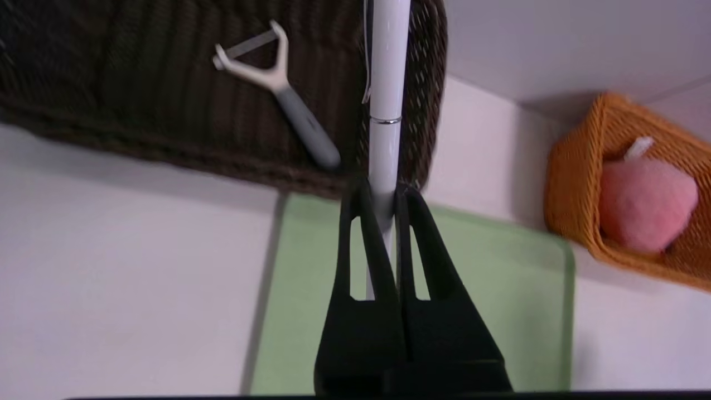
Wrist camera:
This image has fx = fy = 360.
Query: Nearer to camera: the white-headed peeler at x=277, y=94, or the spot at x=612, y=119?
Result: white-headed peeler at x=277, y=94
Query: What's the depth to the spot at x=170, y=111 (metres)? Number only.
Result: 0.302
Query: the spot at x=237, y=267 further than 0.16 meters from cam
Write 1 for yes and 0 for no.
Result: 1
Query: Estimate the camera's range to the spot at x=637, y=362. (Unit: metres) Number only.
Result: 0.501
Query: Need the closer of the spot at x=267, y=17 and the spot at x=619, y=316 to the camera.
Result: spot at x=267, y=17
Query: Is it more than 0.21 meters from the camera to the spot at x=337, y=92? Write 1 for yes and 0 for no.
Result: 1
